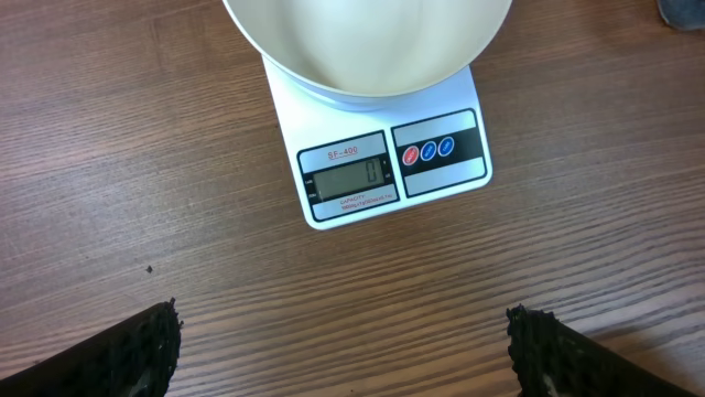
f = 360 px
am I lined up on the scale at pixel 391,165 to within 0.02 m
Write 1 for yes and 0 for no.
0
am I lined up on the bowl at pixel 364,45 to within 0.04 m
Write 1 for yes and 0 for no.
0
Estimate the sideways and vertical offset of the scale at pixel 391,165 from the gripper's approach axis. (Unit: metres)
The in-plane displacement from the gripper axis to the scale at pixel 391,165 amounts to 0.029 m right and 0.025 m down.
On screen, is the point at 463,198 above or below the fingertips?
The point at 463,198 appears above the fingertips in the shot.
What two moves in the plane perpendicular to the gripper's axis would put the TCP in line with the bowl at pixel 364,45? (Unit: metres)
The alignment correction needed for the bowl at pixel 364,45 in the gripper's own frame is 0.008 m right and 0.058 m up.
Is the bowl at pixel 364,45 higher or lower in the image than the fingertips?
The bowl at pixel 364,45 is higher in the image.
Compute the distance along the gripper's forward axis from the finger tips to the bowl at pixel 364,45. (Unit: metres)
The along-axis distance from the fingertips to the bowl at pixel 364,45 works out to 0.205 m.
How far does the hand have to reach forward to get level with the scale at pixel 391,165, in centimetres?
The along-axis distance from the fingertips to the scale at pixel 391,165 works out to 18.6 cm.
